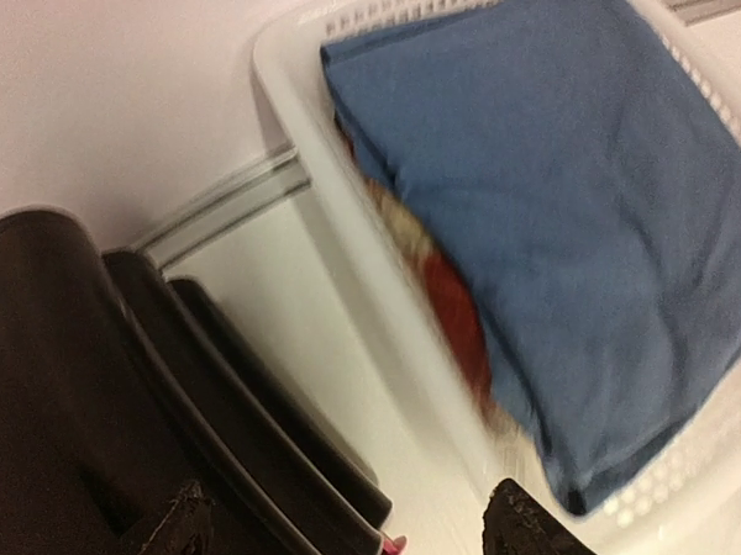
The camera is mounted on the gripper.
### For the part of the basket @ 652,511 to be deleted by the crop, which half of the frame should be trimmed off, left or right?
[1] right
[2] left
1

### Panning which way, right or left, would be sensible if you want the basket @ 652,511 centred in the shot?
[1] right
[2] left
1

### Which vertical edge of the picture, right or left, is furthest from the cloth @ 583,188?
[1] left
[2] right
1

